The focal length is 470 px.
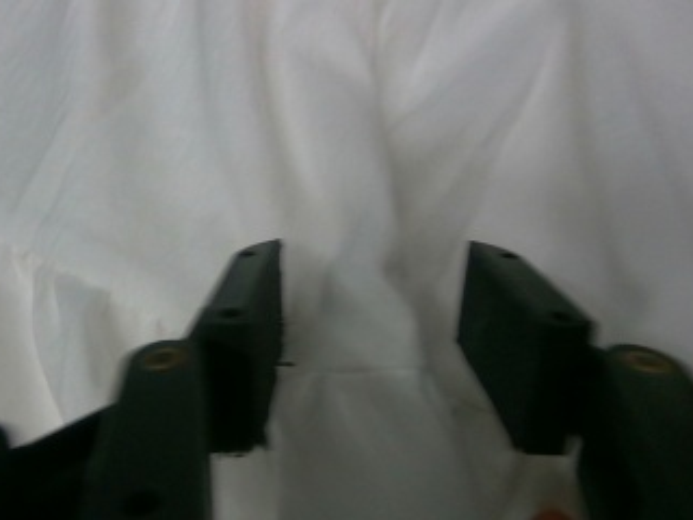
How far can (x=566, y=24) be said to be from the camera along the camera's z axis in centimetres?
15.8

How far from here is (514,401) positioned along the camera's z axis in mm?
78

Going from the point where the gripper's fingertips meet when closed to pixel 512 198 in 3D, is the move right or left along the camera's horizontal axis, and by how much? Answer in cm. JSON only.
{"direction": "right", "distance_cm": 3.9}

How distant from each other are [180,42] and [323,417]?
0.156m

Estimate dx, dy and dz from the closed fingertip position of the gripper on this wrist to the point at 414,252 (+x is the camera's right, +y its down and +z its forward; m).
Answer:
(0.014, -0.010, 0.009)

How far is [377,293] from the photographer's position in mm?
117

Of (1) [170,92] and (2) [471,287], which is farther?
(1) [170,92]

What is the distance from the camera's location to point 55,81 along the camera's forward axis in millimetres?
193

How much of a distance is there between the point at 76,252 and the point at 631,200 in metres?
0.173

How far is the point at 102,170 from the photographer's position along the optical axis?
169 millimetres

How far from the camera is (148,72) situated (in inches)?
7.13

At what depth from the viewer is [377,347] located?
111mm

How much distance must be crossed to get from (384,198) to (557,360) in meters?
0.068

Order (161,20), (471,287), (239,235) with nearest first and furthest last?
(471,287) → (239,235) → (161,20)

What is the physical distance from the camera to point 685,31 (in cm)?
14.7

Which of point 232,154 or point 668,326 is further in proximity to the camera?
point 232,154

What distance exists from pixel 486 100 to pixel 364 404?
9.7 centimetres

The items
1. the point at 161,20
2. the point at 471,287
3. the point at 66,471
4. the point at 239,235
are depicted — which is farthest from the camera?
the point at 161,20

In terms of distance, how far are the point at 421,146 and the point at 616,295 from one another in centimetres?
6.3

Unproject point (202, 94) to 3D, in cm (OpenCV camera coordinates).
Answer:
(-5.3, -6.1, 16.9)

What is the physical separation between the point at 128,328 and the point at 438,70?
0.410 feet

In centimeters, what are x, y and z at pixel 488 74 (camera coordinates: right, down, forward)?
(4.6, -6.0, 15.5)

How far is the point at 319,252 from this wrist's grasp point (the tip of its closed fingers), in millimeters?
20

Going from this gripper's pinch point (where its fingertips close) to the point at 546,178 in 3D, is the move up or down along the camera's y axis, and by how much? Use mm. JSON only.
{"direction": "up", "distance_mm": 30}

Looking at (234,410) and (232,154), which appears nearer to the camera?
(234,410)

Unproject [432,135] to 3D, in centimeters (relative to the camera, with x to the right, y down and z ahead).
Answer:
(2.4, -3.6, 13.6)

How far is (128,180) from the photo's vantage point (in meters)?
0.164
